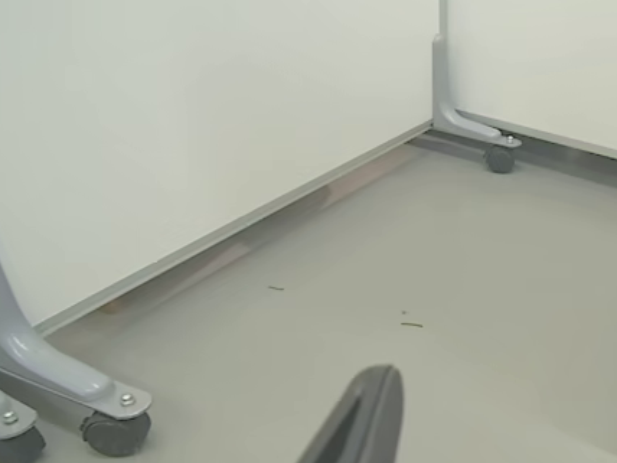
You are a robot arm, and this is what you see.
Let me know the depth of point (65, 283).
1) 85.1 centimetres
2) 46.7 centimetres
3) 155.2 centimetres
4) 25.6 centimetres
1)
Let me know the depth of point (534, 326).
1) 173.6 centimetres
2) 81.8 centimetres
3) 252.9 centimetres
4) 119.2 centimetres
2)
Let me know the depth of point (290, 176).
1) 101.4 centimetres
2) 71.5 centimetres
1)
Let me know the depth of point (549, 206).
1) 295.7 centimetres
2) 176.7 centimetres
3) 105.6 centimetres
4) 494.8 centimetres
3)
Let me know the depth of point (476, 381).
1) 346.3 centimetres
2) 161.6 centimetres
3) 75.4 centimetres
3)
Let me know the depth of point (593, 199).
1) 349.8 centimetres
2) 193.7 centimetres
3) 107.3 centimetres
3)
